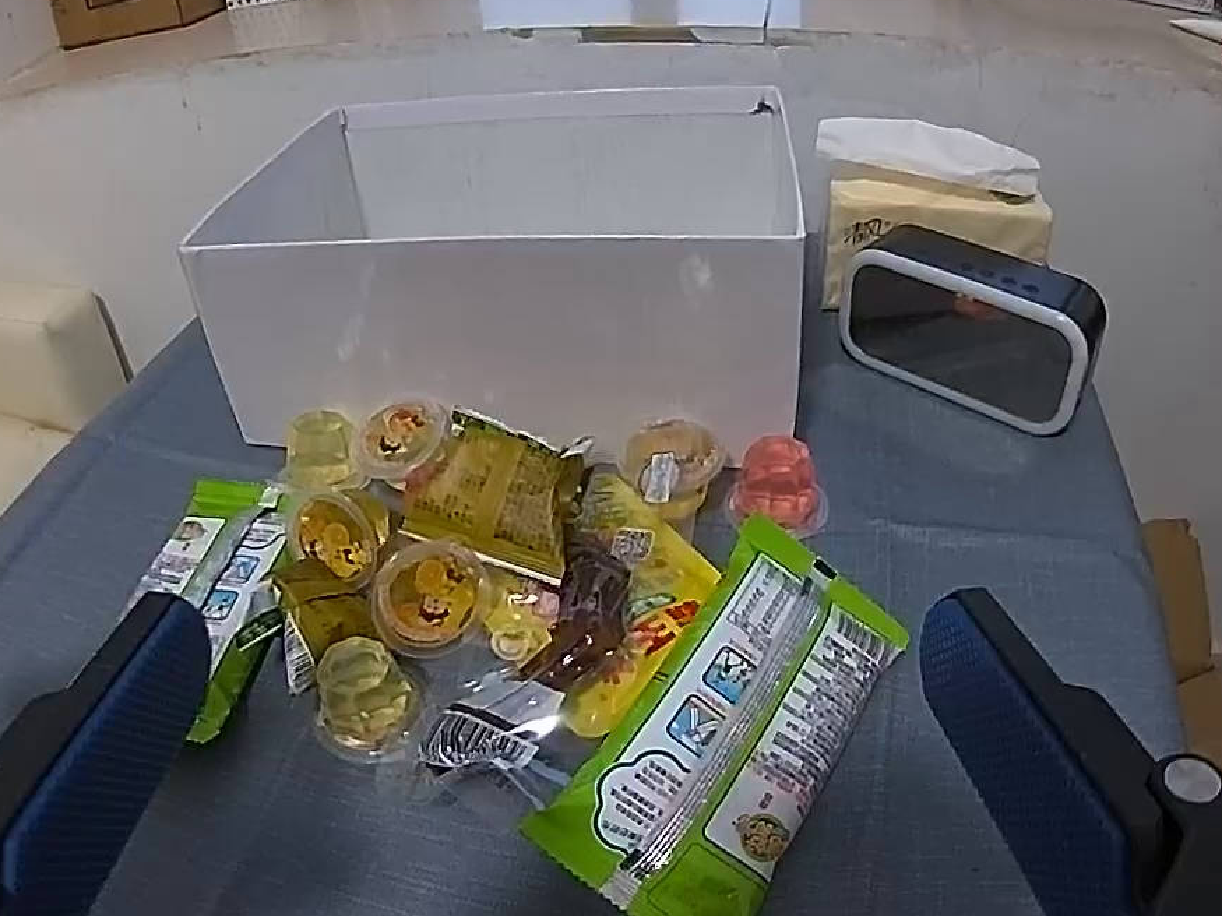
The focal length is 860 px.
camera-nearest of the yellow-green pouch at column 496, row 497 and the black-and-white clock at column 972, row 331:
the yellow-green pouch
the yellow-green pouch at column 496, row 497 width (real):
6.3 cm
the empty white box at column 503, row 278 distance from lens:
35.2 cm
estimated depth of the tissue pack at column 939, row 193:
44.0 cm
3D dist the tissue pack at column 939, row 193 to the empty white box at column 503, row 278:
25.7 cm
